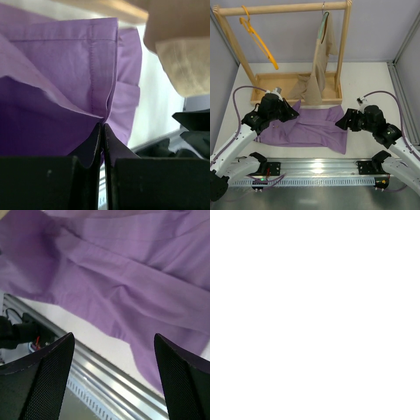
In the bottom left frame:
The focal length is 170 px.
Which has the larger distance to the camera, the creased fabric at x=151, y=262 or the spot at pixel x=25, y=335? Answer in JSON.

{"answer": "spot at pixel x=25, y=335"}

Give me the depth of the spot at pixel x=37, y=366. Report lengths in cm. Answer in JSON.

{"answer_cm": 8.1}

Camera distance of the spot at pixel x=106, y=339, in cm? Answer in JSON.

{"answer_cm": 36.2}

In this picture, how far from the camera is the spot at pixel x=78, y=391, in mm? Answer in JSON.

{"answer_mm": 438}

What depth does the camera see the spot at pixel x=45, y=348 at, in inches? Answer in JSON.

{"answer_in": 4.1}

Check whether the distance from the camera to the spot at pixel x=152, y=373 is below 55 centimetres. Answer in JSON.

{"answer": true}

